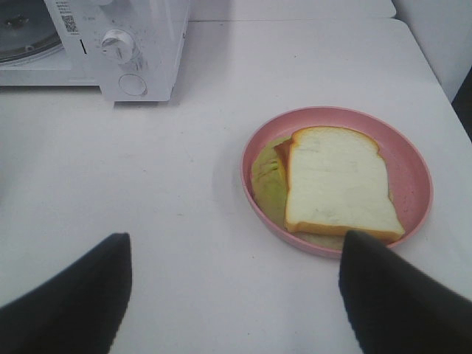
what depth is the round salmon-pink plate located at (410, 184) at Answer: 0.424 metres
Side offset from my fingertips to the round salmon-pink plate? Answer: 0.206 metres to the right
